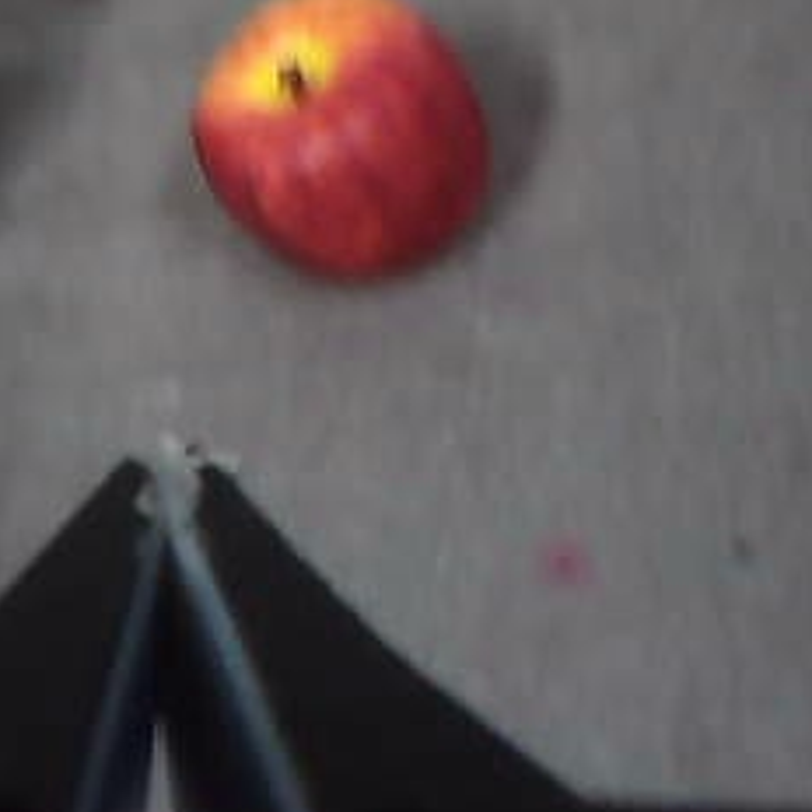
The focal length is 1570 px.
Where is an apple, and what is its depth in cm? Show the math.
Location: (341, 127)
Edges: (234, 37), (463, 233)
Apparent size = √((463 − 234)² + (233 − 37)²) = 301 px
Actual size ≈ 7.7 cm
Distance from the camera = focal length × actual size ÷ apparent size = 1570 × 7.7 ÷ 301 = 40.2 cm
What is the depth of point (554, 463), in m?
0.364
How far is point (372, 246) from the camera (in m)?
0.389
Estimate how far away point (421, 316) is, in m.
0.406
